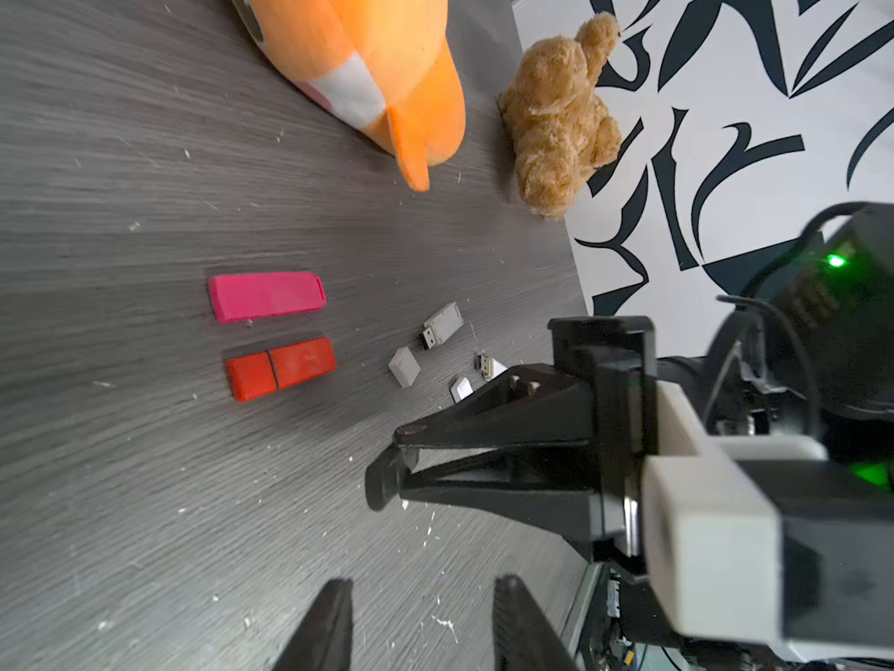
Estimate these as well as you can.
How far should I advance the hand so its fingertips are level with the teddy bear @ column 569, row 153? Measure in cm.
Roughly 40.8cm ahead of the tips.
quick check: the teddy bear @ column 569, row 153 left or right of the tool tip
Pretty sure it's right.
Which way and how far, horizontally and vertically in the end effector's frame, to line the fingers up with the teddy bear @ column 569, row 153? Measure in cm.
You'd move 15.2cm to the right and 6.5cm up.
